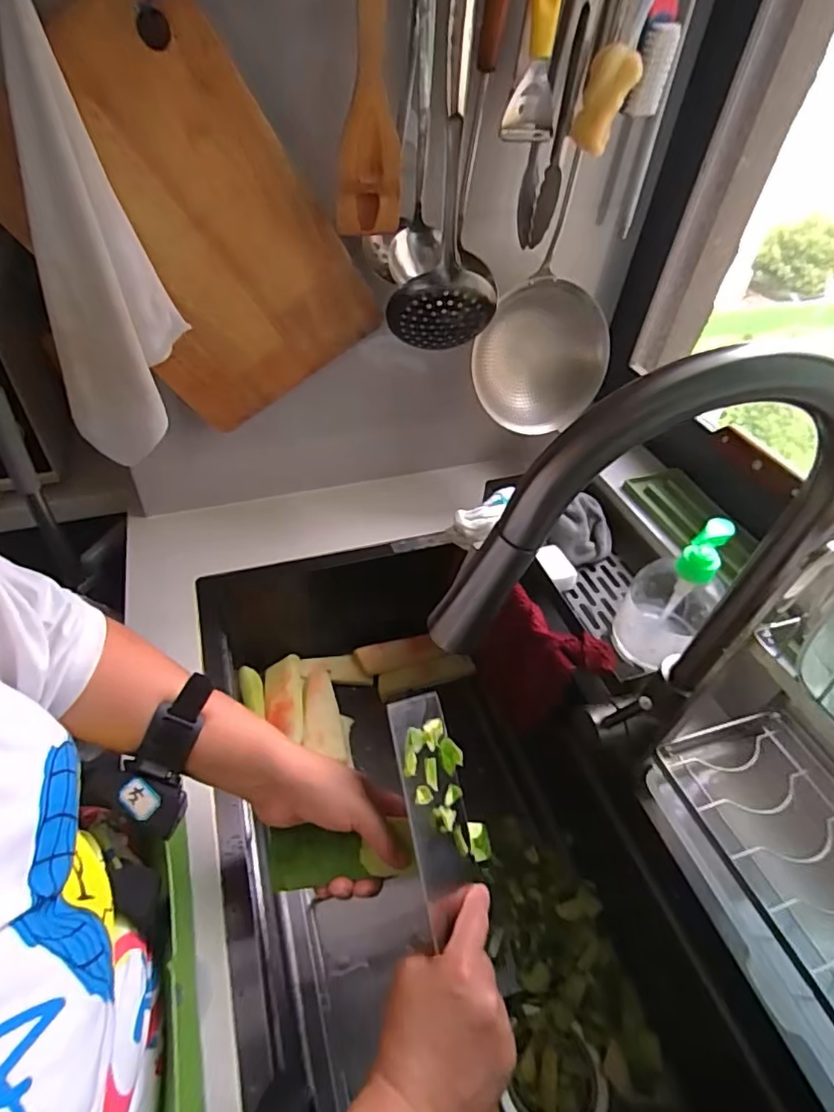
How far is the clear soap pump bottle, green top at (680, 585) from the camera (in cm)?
52.3
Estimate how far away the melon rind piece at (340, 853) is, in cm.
44.1
